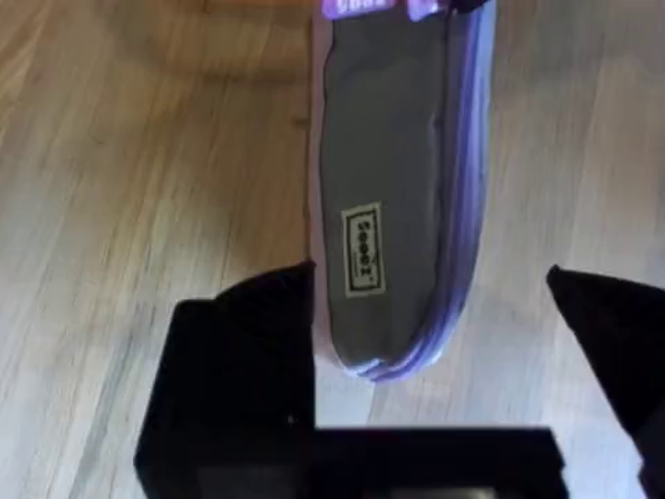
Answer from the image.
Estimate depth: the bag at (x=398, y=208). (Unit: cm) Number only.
20.2

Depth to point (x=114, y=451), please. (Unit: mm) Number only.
250

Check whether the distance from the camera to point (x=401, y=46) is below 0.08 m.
No.

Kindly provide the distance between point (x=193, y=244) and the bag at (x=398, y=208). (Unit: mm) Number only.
123

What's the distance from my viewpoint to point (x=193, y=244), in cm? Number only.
27.1

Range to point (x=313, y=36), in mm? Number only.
295

